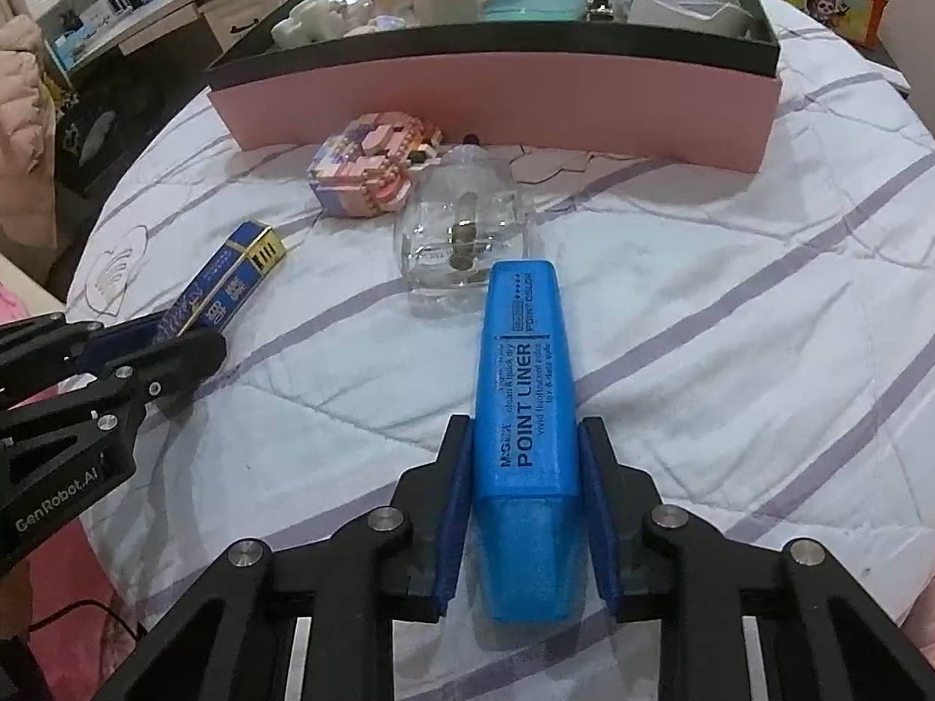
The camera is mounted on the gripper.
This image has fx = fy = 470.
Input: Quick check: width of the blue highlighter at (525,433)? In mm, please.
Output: 24 millimetres
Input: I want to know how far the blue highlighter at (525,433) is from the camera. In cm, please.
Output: 10.6 centimetres
